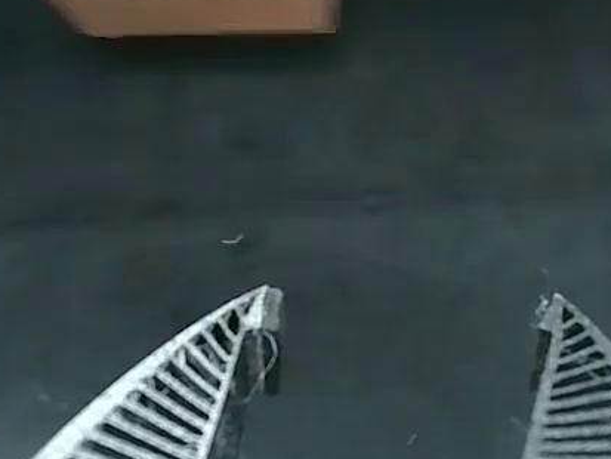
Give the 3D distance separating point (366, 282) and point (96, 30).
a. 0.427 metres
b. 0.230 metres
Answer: b. 0.230 metres
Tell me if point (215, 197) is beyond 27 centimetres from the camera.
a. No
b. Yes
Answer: b. Yes
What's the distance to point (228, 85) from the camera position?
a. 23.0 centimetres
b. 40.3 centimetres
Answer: b. 40.3 centimetres
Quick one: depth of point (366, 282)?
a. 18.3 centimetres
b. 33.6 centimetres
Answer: b. 33.6 centimetres
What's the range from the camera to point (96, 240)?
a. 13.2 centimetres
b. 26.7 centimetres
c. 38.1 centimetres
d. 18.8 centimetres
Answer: c. 38.1 centimetres
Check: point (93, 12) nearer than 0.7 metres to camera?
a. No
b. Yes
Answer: b. Yes
